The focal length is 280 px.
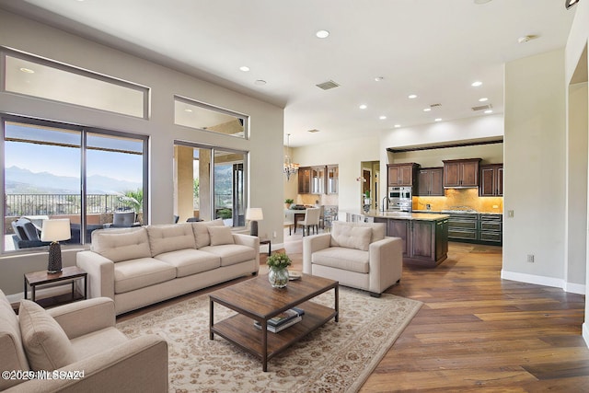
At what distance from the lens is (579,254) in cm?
380

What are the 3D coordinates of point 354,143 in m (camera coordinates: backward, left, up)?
(-10.87, -2.32, 2.06)

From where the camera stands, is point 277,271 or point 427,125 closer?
point 277,271

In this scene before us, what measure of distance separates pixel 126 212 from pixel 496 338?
5.16 meters

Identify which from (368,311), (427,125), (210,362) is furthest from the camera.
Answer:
(427,125)

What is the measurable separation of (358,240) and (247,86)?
12.1ft

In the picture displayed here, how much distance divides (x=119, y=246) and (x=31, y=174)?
157cm

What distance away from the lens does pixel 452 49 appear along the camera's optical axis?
13.5 ft

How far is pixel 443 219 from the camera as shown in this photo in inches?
212

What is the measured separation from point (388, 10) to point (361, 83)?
2147 millimetres

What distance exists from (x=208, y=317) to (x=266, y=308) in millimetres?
1155

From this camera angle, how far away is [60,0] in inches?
123

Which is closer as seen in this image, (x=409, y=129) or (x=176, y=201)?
(x=176, y=201)

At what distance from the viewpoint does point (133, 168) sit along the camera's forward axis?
4.63 metres

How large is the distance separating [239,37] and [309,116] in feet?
13.2

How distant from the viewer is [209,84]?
5.38 meters

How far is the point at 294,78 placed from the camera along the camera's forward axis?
5.19 metres

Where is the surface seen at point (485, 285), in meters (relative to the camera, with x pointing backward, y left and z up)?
(-4.16, -2.82, -1.32)

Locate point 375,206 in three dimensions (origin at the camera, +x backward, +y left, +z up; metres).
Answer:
(-11.42, -3.30, -0.41)

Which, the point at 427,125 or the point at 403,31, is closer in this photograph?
the point at 403,31

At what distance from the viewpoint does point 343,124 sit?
28.3 feet

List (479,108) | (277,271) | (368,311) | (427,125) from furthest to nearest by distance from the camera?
1. (427,125)
2. (479,108)
3. (368,311)
4. (277,271)

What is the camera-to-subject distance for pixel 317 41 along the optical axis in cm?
392
